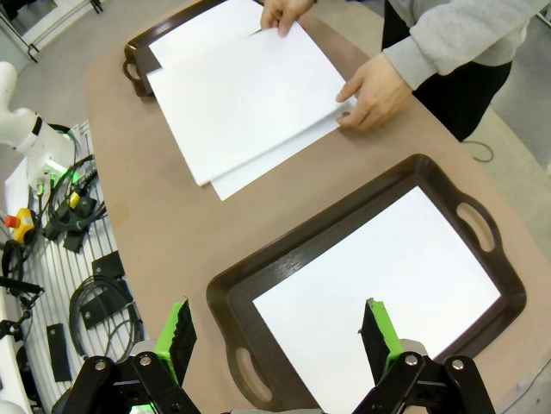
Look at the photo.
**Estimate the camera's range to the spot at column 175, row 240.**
48.9 cm

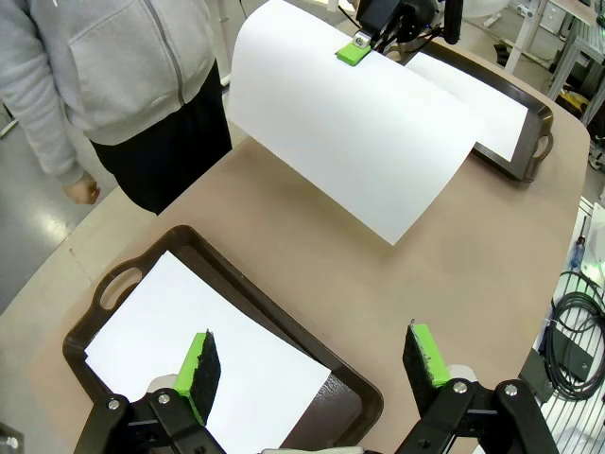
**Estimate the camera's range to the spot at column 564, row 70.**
142.8 cm

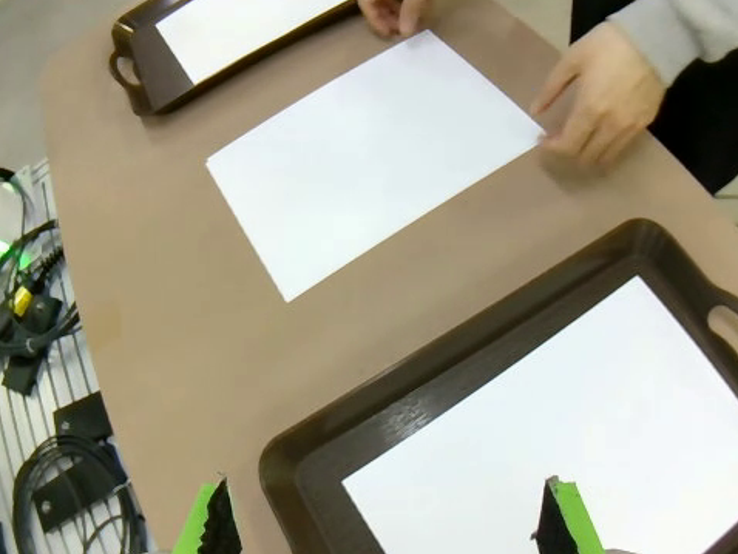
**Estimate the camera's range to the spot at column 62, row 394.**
67.7 cm

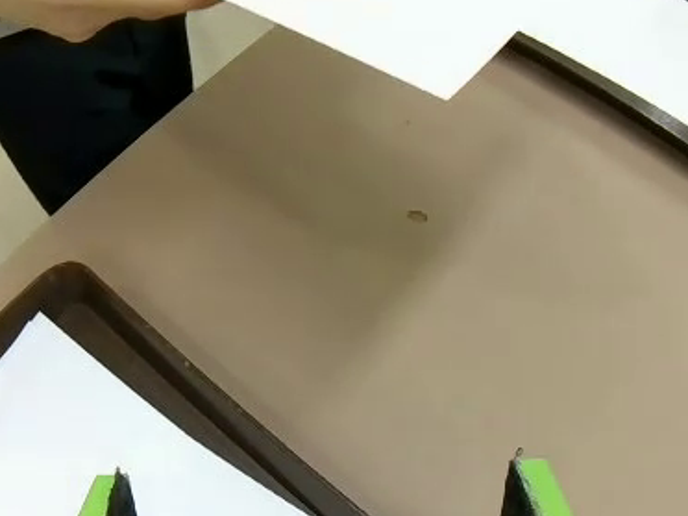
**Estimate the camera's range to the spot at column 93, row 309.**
48.4 cm

